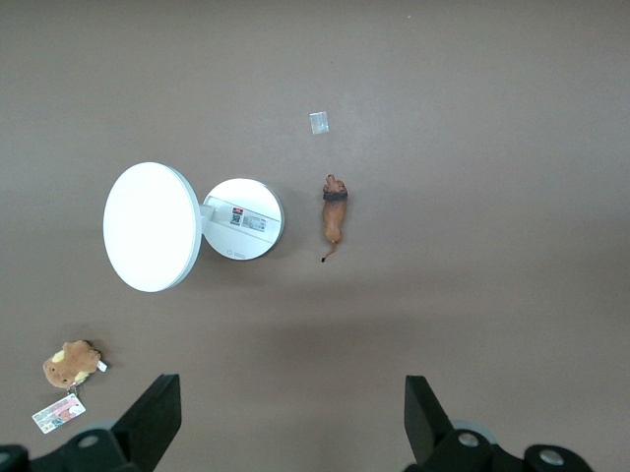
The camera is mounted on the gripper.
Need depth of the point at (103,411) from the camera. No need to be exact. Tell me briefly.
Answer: About 63 centimeters from the camera.
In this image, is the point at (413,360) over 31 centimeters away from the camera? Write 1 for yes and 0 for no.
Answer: 1
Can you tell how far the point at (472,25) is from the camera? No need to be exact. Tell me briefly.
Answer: 53 centimeters, roughly.
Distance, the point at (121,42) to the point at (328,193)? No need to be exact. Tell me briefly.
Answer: About 39 centimeters, straight-line.
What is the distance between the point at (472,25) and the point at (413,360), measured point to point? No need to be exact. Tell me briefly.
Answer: ~50 centimeters
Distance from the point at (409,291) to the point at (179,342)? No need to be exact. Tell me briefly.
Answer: Approximately 37 centimeters.
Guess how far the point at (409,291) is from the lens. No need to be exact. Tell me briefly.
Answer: It's 58 centimeters away.
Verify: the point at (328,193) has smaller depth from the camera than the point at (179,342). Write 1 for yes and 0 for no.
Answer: 1
